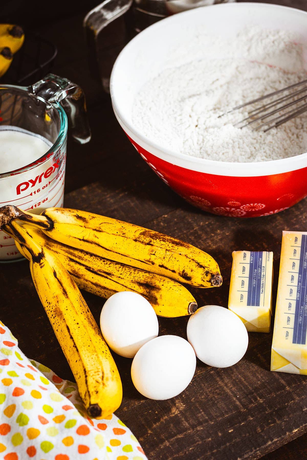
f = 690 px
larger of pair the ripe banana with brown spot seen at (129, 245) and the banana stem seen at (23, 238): the ripe banana with brown spot
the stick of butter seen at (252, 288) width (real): 3 centimetres
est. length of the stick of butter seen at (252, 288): 7 centimetres
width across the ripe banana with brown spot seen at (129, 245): 3 centimetres
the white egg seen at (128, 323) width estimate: 4 centimetres
